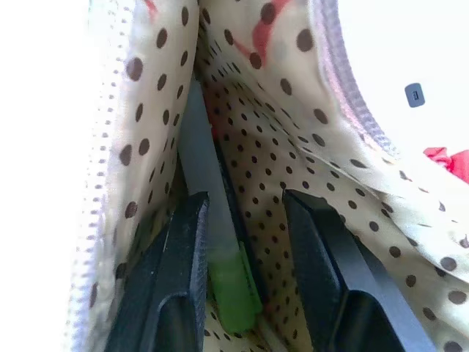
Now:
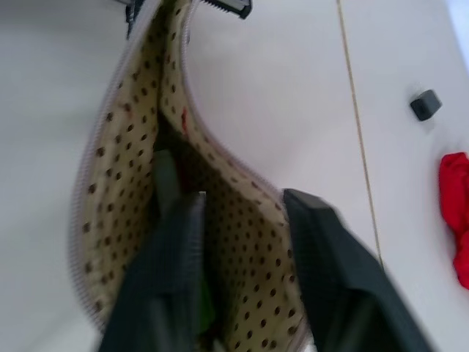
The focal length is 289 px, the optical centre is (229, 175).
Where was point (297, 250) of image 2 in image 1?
on the gripper
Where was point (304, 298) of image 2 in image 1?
on the gripper
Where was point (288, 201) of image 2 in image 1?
on the gripper
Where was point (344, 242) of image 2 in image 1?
on the gripper
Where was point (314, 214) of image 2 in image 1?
on the gripper
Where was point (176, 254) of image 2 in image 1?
on the gripper
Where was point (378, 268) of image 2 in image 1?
on the gripper
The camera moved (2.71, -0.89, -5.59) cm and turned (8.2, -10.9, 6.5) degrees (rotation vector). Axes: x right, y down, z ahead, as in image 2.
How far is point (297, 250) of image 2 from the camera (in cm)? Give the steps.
Same point in image 1: it moves with the camera, so can't triangulate
Depth ≈ 8.4 cm
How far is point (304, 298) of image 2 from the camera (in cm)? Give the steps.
Same point in image 1: it moves with the camera, so can't triangulate
Depth ≈ 7.9 cm
